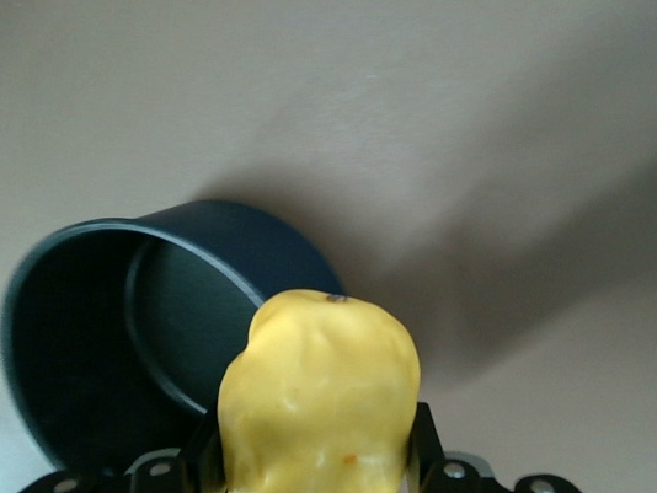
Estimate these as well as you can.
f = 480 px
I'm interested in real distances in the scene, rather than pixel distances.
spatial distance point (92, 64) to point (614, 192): 11.6 in
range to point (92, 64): 11.4 in
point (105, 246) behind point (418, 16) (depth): 1.6 in
